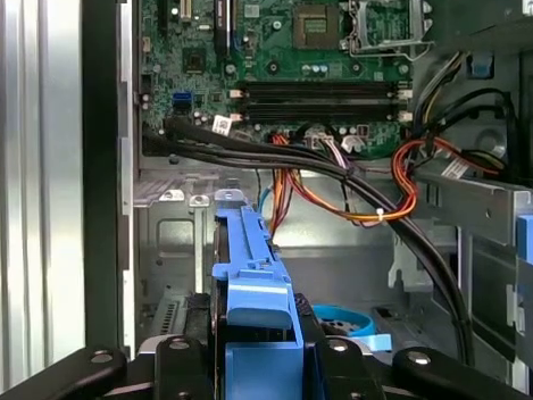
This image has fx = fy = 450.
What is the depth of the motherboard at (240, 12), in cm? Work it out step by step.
Real size ≈ 24.3 cm
Edges: (141, 12), (421, 12)
Apparent size = 421 − 141 = 280 px
Depth = focal length × real size ÷ apparent size = 450 × 24.3 ÷ 280 = 39.1 cm
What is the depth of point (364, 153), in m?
0.406
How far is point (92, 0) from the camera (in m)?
0.248
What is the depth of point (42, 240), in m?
0.423
